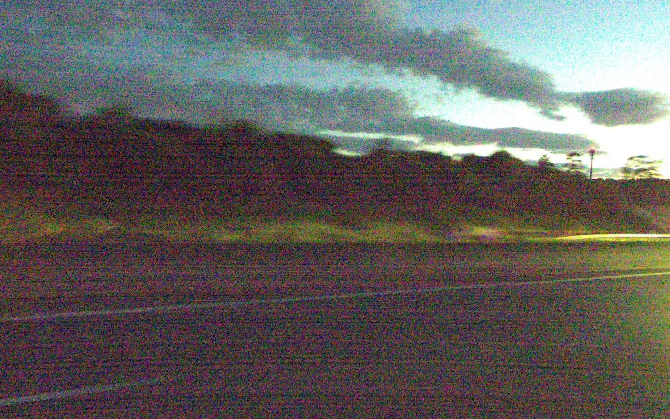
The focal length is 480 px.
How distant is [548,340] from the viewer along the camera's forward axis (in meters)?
6.40

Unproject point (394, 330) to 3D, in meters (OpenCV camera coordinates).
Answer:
(0.82, 1.62, 6.65)

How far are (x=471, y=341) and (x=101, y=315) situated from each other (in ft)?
17.6

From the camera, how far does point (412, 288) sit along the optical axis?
35.9 ft

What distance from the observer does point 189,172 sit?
32879 mm

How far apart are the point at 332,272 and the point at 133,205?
75.5ft

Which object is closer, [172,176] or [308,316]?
[308,316]

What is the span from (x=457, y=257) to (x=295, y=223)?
22.1m

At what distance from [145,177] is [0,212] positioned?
28.6 ft

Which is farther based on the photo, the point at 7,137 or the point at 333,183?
the point at 333,183

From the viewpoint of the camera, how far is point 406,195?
4485 centimetres

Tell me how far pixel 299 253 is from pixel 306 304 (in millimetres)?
2759

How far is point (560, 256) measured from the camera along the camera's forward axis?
1634 cm

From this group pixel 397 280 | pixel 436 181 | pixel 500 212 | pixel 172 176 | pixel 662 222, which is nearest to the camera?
pixel 397 280

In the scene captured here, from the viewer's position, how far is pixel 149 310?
7.48 meters

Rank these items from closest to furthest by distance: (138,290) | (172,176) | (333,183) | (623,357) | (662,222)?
(623,357) < (138,290) < (172,176) < (333,183) < (662,222)

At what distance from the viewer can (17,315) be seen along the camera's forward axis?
6.68 m

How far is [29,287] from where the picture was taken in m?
8.08

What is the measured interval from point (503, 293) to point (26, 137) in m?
28.7

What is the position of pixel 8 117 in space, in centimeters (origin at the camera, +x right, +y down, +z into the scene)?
(-1998, -539, 2856)

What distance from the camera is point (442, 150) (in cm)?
5626

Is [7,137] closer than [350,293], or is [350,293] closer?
[350,293]

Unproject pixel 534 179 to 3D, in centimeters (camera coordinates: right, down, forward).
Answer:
(2424, -341, 5944)
